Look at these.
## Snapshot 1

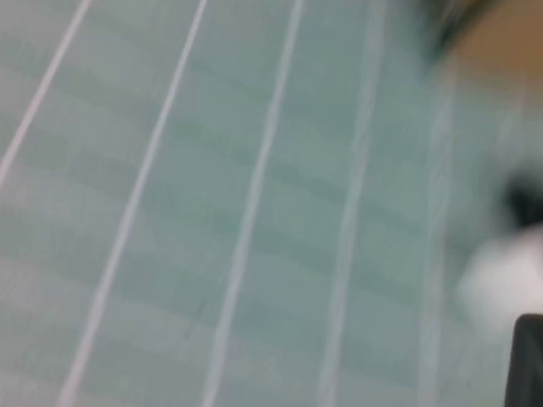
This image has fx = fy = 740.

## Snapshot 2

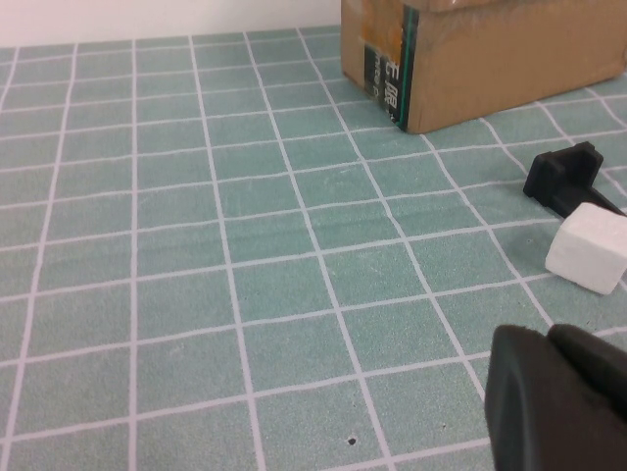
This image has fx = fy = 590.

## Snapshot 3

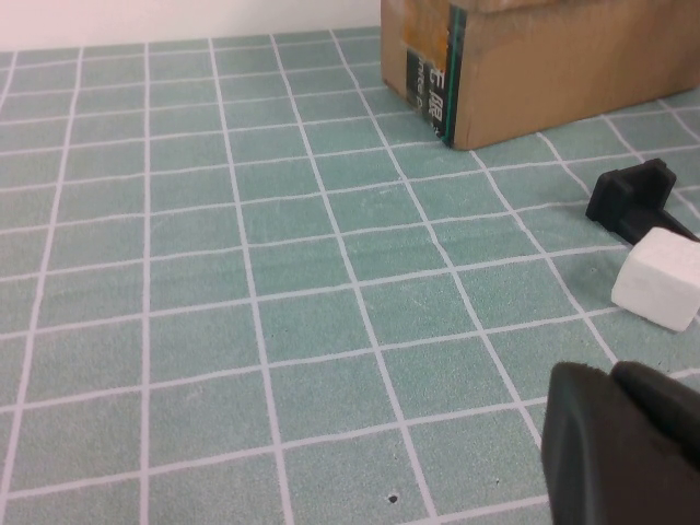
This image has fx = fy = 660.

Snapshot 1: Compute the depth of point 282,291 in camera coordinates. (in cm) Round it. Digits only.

31

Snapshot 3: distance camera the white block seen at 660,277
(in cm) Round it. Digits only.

28

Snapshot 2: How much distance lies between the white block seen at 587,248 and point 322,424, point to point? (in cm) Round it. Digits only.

15

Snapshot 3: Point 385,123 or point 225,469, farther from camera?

point 385,123

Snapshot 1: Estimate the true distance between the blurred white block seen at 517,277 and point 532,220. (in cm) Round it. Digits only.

6

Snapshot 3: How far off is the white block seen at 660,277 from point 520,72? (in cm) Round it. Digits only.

16

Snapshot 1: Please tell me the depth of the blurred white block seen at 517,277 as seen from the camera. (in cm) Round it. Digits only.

34

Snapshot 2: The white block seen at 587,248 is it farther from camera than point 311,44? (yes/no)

no

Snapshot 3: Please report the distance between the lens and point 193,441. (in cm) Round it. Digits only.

25

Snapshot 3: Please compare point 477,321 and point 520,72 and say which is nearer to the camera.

point 477,321

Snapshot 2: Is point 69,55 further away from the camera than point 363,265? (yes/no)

yes

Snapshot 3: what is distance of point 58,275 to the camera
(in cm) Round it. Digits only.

32

